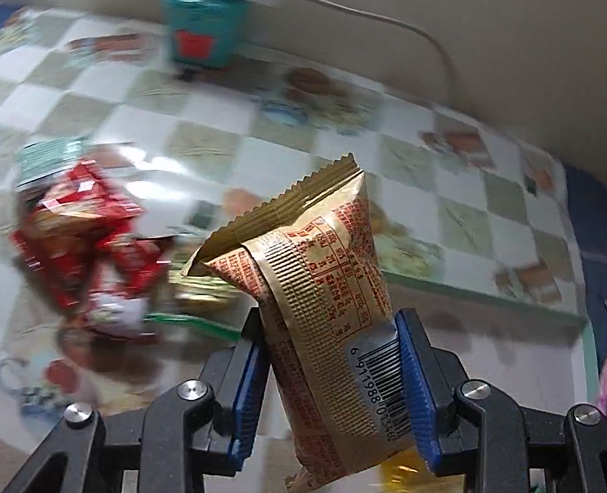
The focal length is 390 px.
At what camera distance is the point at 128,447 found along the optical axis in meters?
0.070

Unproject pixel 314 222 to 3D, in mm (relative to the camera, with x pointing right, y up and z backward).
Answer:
(3, 7, -112)

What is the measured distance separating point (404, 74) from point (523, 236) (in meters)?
0.238

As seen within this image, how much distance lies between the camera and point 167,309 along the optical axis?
0.245 metres

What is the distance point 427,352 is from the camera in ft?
0.311

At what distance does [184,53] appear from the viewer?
353mm

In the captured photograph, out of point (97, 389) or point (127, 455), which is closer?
point (127, 455)

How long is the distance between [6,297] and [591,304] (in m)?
0.583

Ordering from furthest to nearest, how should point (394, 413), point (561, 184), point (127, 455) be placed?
point (561, 184), point (394, 413), point (127, 455)

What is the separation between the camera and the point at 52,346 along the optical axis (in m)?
0.216

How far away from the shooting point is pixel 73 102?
30.7 cm

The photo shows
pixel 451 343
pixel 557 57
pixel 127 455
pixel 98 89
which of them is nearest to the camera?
pixel 127 455

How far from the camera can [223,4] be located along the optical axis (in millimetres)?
300

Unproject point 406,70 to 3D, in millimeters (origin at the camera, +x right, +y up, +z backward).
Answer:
(121, 210, -414)

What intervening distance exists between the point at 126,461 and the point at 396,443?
7.5cm

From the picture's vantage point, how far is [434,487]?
21.6 cm

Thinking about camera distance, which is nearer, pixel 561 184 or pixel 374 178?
pixel 374 178

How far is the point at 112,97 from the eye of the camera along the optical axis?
0.321 m

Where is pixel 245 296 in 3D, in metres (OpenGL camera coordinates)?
(-0.041, -0.036, -0.272)

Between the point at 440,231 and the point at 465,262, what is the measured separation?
1.52 inches

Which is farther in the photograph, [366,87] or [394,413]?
[366,87]

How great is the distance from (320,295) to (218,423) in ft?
0.144

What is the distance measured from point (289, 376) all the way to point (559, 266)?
1.321 ft
